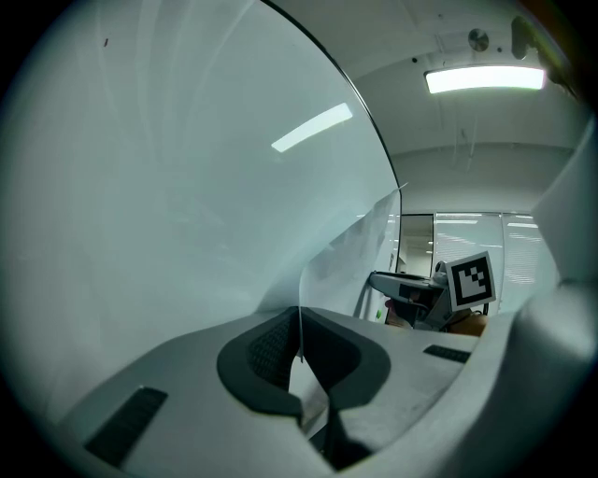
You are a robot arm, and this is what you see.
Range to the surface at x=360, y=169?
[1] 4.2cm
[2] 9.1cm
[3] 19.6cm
3
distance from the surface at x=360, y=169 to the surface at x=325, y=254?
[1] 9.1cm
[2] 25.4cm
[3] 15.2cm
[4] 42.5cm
3
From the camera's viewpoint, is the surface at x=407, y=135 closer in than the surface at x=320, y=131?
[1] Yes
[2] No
2
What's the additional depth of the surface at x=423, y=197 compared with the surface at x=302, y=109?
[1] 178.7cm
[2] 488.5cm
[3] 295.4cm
1
